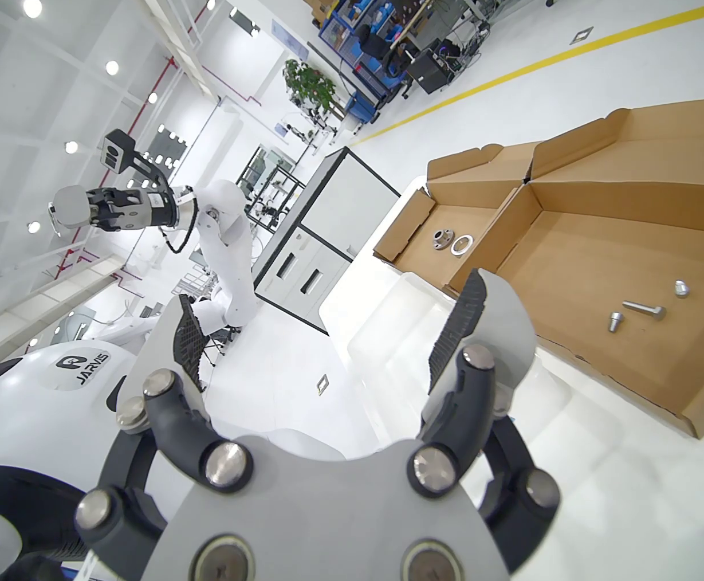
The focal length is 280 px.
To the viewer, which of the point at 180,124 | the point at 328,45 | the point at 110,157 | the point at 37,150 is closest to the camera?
the point at 110,157

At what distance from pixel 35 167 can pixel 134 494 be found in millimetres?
5438

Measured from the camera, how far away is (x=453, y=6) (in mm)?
3280

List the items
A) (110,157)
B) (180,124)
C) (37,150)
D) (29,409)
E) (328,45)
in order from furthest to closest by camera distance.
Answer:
(180,124)
(328,45)
(37,150)
(110,157)
(29,409)

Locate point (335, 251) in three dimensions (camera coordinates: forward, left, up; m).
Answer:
(1.235, 0.087, 0.170)

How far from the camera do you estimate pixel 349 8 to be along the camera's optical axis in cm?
365.5

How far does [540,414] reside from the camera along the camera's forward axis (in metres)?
0.34

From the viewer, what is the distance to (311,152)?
5.34 metres

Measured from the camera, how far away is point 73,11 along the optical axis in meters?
2.33

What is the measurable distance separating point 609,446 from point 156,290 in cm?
688.9

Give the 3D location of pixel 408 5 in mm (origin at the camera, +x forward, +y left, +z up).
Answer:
(3205, -721, 3613)

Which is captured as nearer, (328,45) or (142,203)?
(142,203)

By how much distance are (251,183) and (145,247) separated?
257.0 cm

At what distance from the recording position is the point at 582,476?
27.6 centimetres

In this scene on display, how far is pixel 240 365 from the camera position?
4.00 m

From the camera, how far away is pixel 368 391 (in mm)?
459

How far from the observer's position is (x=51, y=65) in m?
2.51

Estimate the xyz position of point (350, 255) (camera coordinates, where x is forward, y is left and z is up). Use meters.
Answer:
(1.271, 0.021, 0.156)

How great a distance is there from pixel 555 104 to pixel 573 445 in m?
2.19

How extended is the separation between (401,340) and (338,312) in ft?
1.21

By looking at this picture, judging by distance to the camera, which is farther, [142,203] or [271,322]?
[271,322]

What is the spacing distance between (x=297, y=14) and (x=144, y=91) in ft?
9.70

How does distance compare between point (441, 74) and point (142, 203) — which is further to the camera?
point (441, 74)
